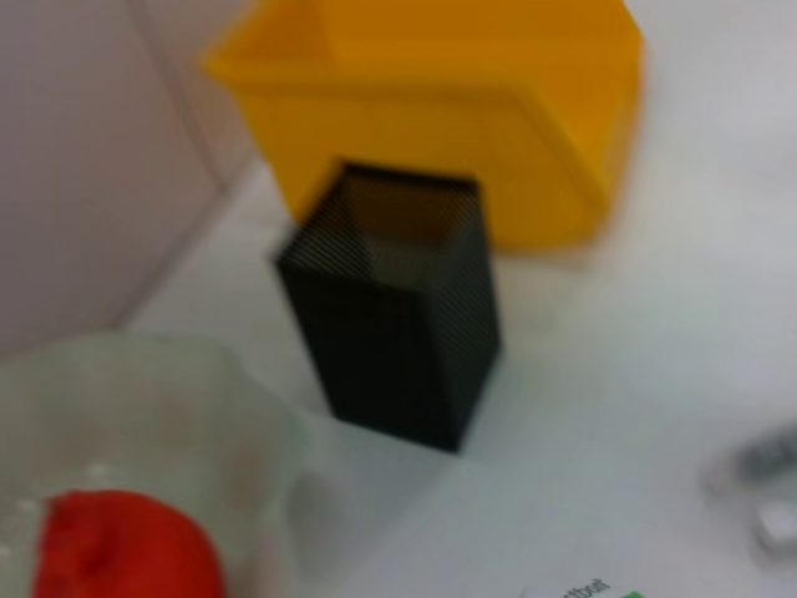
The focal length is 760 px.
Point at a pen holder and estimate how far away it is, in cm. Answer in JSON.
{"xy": [399, 313], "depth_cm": 29.3}
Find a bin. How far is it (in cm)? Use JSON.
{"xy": [436, 101], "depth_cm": 37.7}
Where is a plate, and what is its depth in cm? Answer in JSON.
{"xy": [163, 399], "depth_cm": 37.1}
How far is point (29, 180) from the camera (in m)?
0.403
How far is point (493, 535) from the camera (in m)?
0.326
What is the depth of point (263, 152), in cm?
45.0
